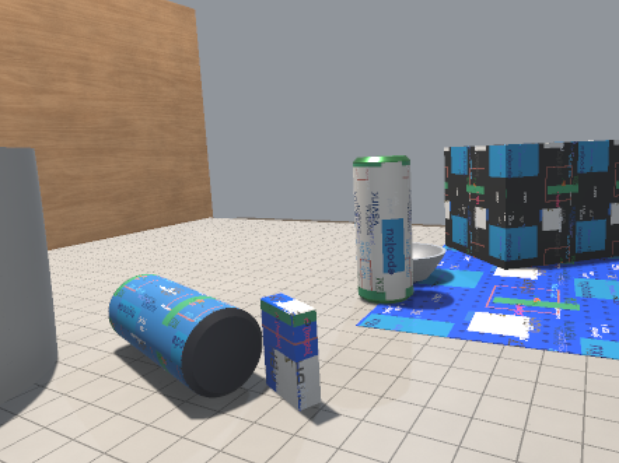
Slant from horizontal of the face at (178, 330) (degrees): 52
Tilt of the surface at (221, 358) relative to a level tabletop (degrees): 90
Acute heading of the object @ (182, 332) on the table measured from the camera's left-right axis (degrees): 50
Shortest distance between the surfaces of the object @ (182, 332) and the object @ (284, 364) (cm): 0.5
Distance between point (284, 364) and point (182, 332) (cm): 6.1
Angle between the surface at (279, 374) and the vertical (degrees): 0
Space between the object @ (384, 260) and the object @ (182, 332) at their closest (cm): 14.4
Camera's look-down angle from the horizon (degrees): 10
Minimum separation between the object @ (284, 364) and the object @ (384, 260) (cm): 14.5
